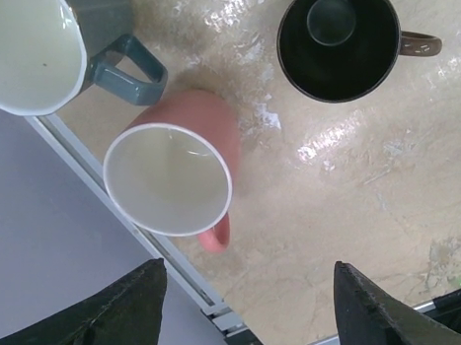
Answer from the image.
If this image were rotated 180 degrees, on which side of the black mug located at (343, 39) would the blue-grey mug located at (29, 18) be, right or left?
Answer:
Right
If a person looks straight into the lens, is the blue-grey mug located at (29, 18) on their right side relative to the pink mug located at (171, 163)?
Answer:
Yes
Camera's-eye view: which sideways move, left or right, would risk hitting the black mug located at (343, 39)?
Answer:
Right
